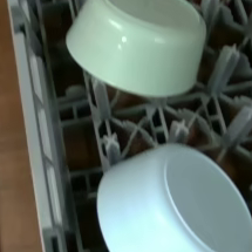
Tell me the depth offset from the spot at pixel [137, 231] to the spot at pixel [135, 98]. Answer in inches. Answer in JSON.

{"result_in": 5.7}

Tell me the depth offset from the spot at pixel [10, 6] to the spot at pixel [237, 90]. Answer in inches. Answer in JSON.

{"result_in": 2.5}

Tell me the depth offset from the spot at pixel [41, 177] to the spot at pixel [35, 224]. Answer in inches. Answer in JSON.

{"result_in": 3.5}

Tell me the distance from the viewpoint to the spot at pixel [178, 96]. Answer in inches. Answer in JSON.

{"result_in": 14.8}

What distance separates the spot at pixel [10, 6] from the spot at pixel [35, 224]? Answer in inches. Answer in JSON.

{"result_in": 8.0}

